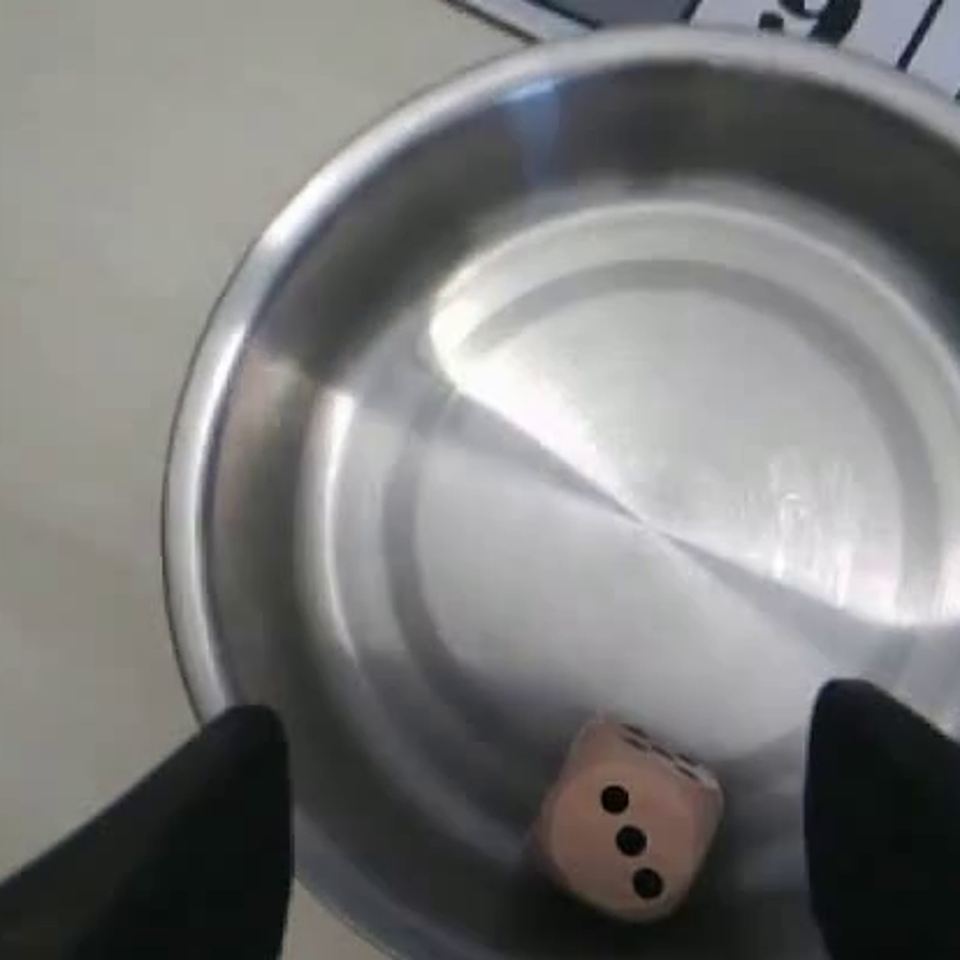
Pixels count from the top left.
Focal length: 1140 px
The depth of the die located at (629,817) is 0.209 meters.
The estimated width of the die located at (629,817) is 0.030 meters.
